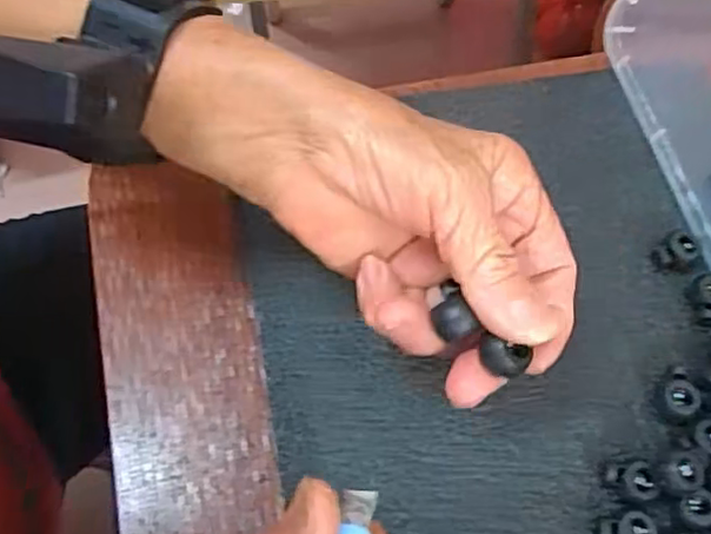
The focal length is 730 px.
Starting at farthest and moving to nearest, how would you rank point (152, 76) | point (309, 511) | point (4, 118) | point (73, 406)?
point (73, 406) → point (152, 76) → point (4, 118) → point (309, 511)

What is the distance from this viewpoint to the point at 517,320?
0.227 m

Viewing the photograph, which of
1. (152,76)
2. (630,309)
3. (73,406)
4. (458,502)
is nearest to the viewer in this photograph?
(152,76)

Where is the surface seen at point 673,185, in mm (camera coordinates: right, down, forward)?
(150, -38, 332)

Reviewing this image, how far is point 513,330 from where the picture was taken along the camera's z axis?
0.227 metres

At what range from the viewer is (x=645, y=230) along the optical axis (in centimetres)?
33.2

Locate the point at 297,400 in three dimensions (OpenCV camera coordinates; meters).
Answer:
(-0.023, 0.053, 0.295)

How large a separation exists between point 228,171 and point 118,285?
9.6cm

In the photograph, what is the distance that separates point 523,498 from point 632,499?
1.68 inches

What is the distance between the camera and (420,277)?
0.268 metres

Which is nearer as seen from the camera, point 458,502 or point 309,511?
point 309,511

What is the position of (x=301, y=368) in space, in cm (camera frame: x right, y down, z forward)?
(-2.2, 4.1, 30.2)

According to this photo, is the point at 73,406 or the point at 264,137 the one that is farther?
the point at 73,406

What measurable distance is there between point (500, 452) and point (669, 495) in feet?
0.215

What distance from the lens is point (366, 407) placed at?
0.296 m

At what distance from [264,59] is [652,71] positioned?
0.219 m

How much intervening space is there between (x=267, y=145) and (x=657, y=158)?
20.0 centimetres

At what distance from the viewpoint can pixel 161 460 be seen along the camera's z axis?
29.7cm

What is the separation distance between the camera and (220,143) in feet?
0.840

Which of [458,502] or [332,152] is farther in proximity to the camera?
[458,502]

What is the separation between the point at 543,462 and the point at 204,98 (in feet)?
0.627

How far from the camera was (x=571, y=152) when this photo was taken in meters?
0.348

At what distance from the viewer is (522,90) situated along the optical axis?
360mm
